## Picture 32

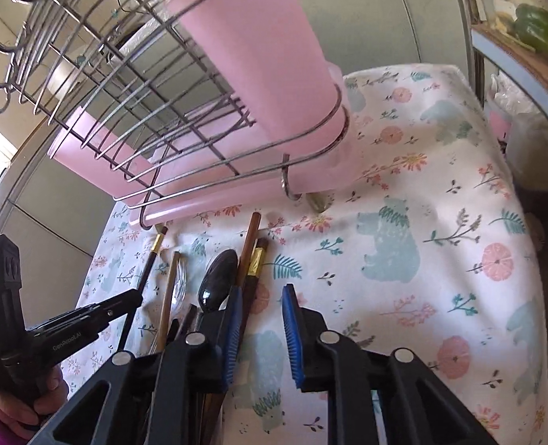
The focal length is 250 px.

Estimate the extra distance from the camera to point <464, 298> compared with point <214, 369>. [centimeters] 3.2
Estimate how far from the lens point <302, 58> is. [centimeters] 10.2
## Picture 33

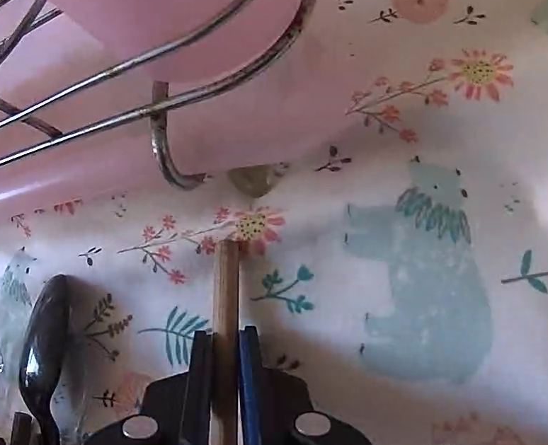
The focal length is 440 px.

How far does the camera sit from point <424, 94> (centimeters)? 12.1
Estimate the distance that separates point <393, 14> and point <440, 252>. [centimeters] 8.4
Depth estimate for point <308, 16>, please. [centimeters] 9.9
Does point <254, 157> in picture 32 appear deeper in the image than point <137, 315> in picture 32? no
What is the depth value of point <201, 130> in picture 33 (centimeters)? 11.1
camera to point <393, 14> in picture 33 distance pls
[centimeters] 13.7
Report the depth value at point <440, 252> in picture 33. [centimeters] 11.4
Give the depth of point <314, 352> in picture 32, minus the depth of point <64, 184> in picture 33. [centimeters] -5.6
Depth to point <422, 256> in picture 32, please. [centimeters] 12.5
